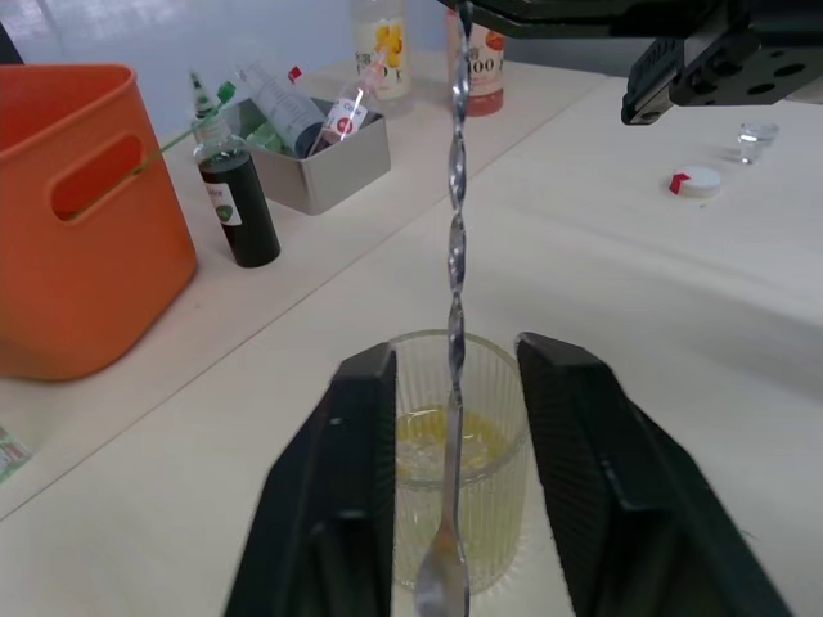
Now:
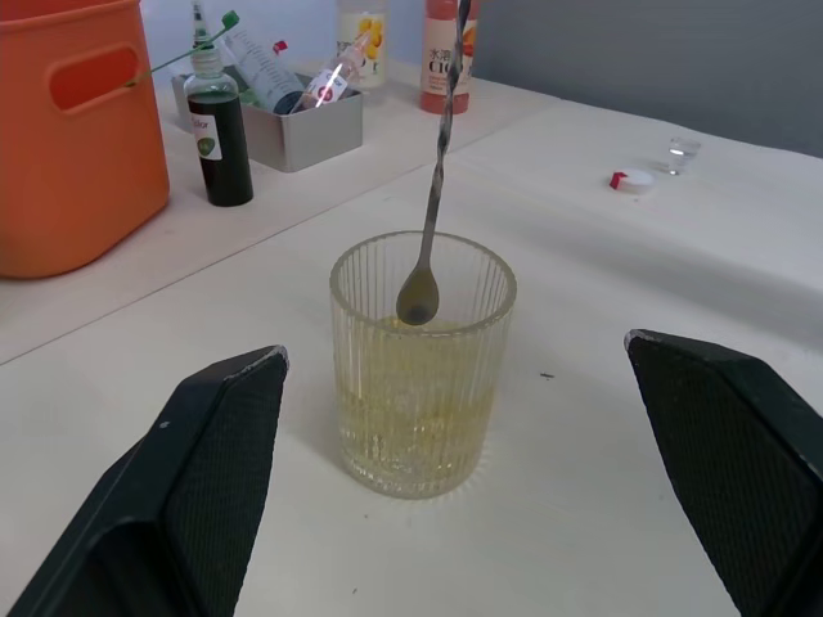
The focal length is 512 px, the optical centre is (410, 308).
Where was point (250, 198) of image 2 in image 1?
[277, 254]
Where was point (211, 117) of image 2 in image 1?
[225, 185]
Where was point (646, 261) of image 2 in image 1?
[717, 294]
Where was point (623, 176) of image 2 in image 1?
[684, 179]
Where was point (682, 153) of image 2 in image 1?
[755, 139]
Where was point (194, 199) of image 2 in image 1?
[222, 261]
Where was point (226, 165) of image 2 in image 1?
[248, 228]
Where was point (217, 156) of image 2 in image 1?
[237, 221]
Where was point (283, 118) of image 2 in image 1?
[303, 163]
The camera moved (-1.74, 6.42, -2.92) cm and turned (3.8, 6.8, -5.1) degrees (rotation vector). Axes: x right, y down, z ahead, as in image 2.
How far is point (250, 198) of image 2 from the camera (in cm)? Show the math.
Same point in image 1: (277, 254)
Lens distortion: small
Corrected for the turn = (277, 254) rotated by (-3.8, -6.8, 5.1) degrees = (215, 272)
Shift in y = 272 - 198 = 74 px
Pixels from centre = 272 - 308 = -36 px
Depth = (focal length * move down - pixels from centre * move ahead) / shift = (512 * 6.42 - (-36) * (-2.92)) / 74 = (3287.04 - 105.12) / 74 = 3181.92 / 74 = 43.0 cm
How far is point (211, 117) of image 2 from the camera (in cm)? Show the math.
Same point in image 1: (225, 185)
Lens distortion: small
Corrected for the turn = (225, 185) rotated by (-3.8, -6.8, 5.1) degrees = (167, 196)
Shift in y = 196 - 117 = 79 px
Pixels from centre = 196 - 308 = -112 px
Depth = (focal length * move down - pixels from centre * move ahead) / shift = (512 * 6.42 - (-112) * (-2.92)) / 79 = (3287.04 - 327.04) / 79 = 2960 / 79 = 37.5 cm
